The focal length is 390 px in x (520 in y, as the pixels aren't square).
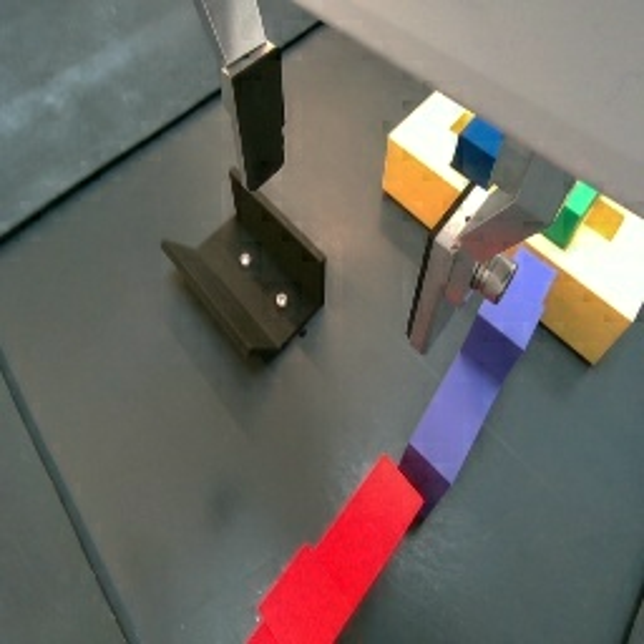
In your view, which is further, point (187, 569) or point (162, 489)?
point (162, 489)

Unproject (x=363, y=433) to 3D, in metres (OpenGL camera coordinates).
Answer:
(0.038, -0.066, -0.307)

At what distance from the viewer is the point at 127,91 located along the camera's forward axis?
1.440 ft

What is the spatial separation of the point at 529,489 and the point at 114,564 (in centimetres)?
30.0

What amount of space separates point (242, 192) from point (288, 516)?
0.216 meters

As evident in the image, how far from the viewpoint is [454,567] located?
0.267 meters

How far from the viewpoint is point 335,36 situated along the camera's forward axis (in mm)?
552

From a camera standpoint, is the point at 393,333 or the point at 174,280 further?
the point at 174,280

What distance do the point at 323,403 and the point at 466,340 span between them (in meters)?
0.120

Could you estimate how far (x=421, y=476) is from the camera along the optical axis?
0.246 m

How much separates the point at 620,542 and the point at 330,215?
310 millimetres

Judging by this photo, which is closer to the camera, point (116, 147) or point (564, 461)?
point (564, 461)

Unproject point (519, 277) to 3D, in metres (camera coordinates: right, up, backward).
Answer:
(0.150, 0.024, -0.286)

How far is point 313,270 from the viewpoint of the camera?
33.1cm

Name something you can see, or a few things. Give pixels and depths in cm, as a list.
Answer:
- dark L-shaped fixture (252, 275): 36.6 cm
- board (423, 162): 36.0 cm

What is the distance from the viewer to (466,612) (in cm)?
25.6

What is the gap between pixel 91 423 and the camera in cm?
31.1

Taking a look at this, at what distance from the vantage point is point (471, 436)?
0.236 metres
